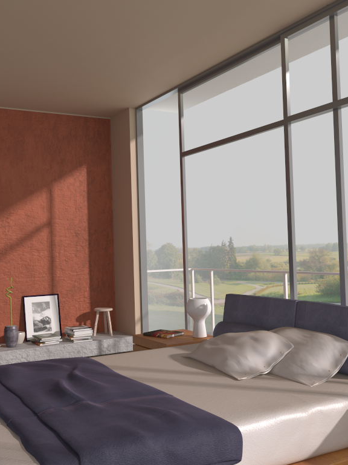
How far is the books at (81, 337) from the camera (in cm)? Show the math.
Endpoints: (66, 337), (92, 337)
Real span ~ 31.5 cm
Apparent span = 92 - 66 = 26 px
Focal length ~ 540 px
Depth = focal length * real span / apparent span = 540 * 31.5 / 26 = 654.2 cm
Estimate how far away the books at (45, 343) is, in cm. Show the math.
Endpoints: (31, 342), (59, 340)
Real span ~ 33.5 cm
Apparent span = sqrt((59 - 31)**2 + (342 - 340)**2) = 28 px
Depth = focal length * real span / apparent span = 540 * 33.5 / 28 = 646.1 cm
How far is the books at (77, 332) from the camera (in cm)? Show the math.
Endpoints: (64, 331), (92, 330)
Real span ~ 34.5 cm
Apparent span = sqrt((92 - 64)**2 + (331 - 330)**2) = 28 px
Depth = focal length * real span / apparent span = 540 * 34.5 / 28 = 665.4 cm
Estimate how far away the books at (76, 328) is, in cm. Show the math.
Endpoints: (64, 330), (92, 328)
Real span ~ 34.4 cm
Apparent span = sqrt((92 - 64)**2 + (330 - 328)**2) = 28 px
Depth = focal length * real span / apparent span = 540 * 34.4 / 28 = 663.4 cm
